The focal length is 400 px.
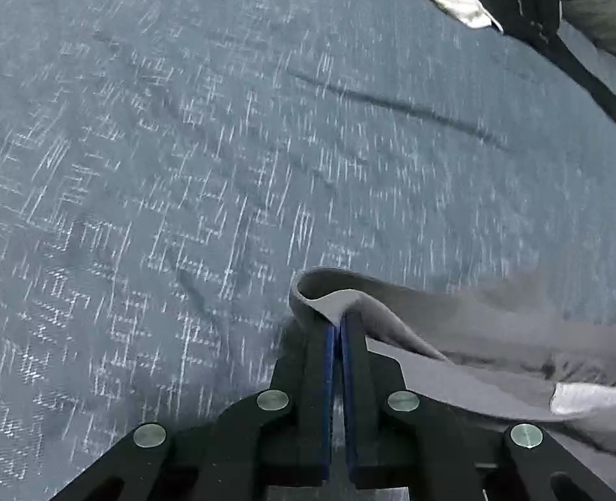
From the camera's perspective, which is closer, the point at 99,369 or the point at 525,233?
the point at 99,369

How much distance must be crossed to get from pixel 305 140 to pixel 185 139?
71 millimetres

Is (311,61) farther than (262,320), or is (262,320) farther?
(311,61)

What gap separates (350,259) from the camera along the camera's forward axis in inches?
8.10

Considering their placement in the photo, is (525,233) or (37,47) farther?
(525,233)

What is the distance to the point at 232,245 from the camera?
0.618 ft

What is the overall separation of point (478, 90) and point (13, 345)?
1.359ft

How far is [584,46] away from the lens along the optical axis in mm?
635

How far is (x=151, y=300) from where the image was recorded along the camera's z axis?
6.49 inches

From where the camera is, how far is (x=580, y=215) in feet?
1.009

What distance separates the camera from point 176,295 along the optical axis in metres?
0.169

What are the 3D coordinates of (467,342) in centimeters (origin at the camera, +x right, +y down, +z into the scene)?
(8.4, 5.0, 19.8)

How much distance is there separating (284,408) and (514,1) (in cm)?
68.7

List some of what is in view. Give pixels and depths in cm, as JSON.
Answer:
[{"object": "blue quilt", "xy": [138, 135], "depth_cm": 19.6}, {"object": "grey garment", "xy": [461, 323], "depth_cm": 20.2}, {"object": "white label", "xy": [588, 398], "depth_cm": 20.1}]

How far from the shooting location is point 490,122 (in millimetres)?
320

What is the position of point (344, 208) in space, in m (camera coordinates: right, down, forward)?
(0.020, -0.023, 0.219)

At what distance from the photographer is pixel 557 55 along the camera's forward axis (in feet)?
1.677

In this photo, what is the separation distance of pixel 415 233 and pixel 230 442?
7.16 inches
